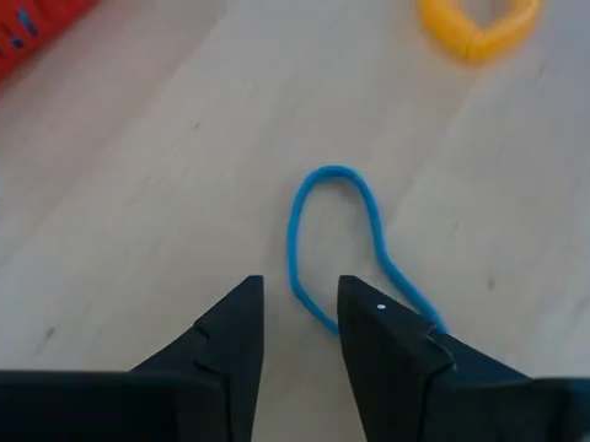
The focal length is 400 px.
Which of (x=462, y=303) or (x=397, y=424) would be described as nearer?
(x=397, y=424)

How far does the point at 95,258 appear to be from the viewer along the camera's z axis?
11.8 centimetres

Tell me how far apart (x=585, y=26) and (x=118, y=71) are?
170mm

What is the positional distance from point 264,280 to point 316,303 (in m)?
0.02

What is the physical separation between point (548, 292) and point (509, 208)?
0.03m

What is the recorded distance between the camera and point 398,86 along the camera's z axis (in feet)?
0.46

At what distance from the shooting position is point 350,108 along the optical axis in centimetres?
13.8

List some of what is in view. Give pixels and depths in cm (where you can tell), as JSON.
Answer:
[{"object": "tabletop", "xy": [112, 183], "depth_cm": 12.6}, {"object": "smooth blue rubber band", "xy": [339, 240]}]

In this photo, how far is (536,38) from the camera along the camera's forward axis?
0.491ft

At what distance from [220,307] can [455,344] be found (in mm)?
45

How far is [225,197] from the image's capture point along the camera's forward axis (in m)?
0.13

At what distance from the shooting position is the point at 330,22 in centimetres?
15.0

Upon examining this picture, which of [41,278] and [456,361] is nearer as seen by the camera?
[456,361]

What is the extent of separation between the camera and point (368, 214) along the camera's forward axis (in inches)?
4.93

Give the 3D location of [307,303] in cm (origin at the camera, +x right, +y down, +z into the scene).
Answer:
(0.3, 2.4, 11.5)

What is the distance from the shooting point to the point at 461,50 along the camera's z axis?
145 millimetres

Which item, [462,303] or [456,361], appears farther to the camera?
[462,303]

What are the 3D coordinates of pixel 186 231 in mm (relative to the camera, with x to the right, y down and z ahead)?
(-34, 3, 122)
